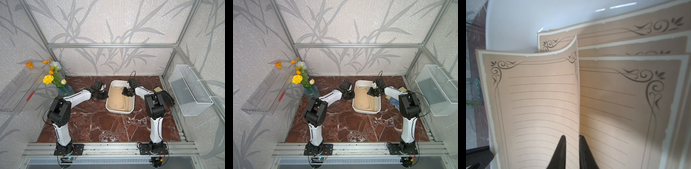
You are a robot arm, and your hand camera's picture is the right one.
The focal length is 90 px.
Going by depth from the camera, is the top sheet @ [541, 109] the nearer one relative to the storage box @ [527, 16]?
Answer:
nope
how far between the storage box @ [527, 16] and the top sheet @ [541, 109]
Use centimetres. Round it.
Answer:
13 centimetres
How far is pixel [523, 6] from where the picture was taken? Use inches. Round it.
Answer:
4 inches
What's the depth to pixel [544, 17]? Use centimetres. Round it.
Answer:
13 centimetres
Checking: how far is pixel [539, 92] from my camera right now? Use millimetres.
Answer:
155 millimetres
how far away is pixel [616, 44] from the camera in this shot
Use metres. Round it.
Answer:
0.10 metres
